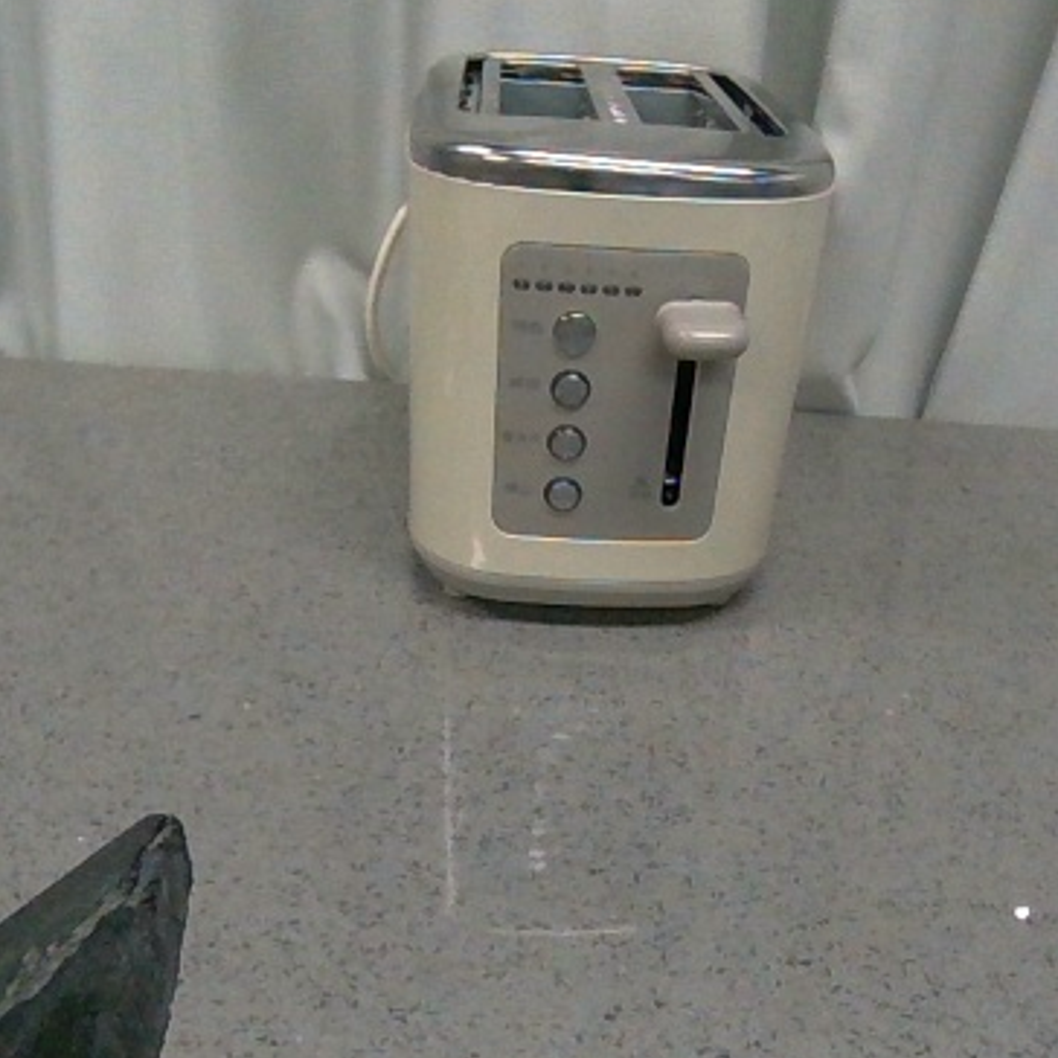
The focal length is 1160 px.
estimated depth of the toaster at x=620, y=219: 390 mm.
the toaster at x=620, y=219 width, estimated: 144 mm.
